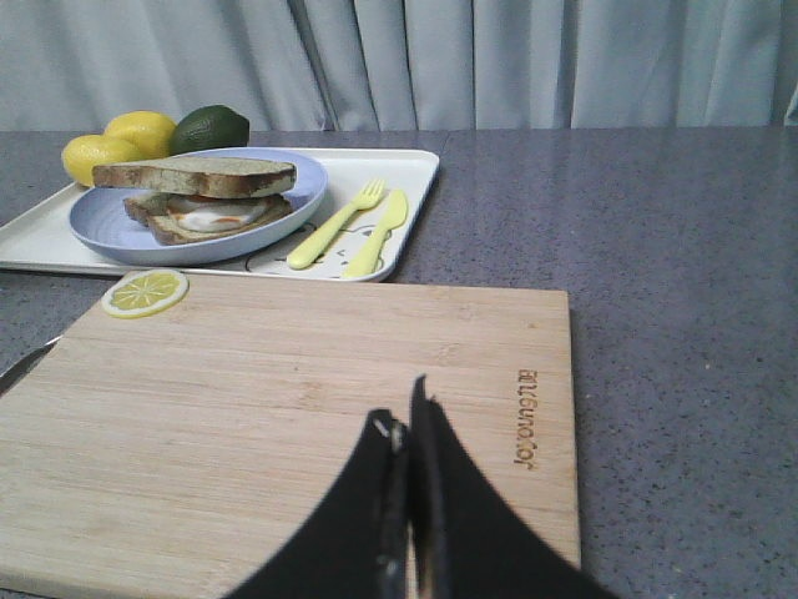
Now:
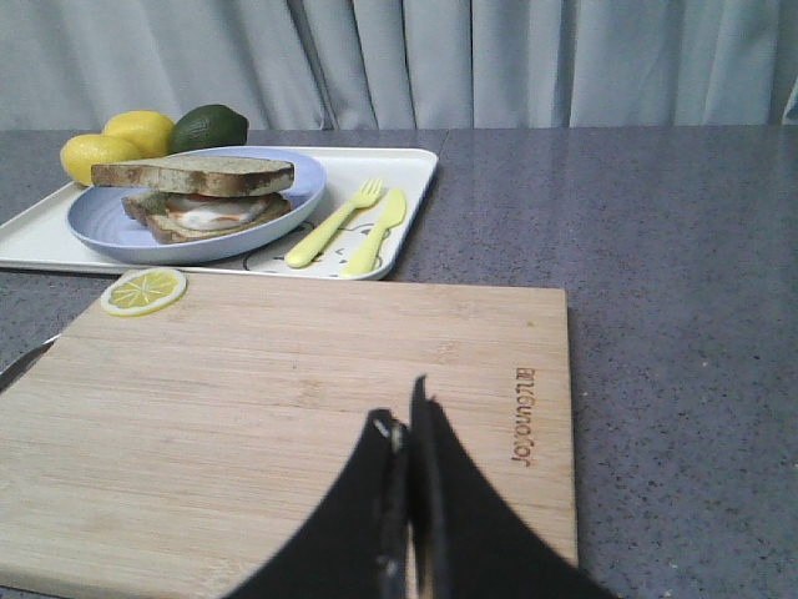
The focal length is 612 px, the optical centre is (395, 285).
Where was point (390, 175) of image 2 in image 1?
[392, 176]
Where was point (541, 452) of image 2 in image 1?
[543, 455]
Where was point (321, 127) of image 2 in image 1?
[322, 128]
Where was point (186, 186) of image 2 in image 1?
[187, 187]
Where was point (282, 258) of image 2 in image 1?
[283, 260]
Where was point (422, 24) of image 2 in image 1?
[423, 25]
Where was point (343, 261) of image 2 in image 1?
[345, 262]
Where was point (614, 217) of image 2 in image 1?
[615, 219]
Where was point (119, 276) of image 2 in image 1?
[120, 277]
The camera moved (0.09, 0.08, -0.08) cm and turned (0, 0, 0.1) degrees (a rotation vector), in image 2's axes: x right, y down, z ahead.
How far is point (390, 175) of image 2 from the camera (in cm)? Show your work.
Same point in image 1: (392, 176)
Lens distortion: small
Corrected for the turn = (392, 176) rotated by (0, 0, -0.1) degrees = (392, 176)
Parallax in x = 392 − 390 = 2 px, too small to triangulate
Depth by eye ≈ 63.0 cm
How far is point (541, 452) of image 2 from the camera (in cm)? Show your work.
Same point in image 1: (543, 455)
Lens distortion: small
Corrected for the turn = (543, 455) rotated by (0, 0, -0.1) degrees = (543, 455)
Parallax in y = 455 − 452 = 3 px, too small to triangulate
Depth by eye ≈ 29.6 cm
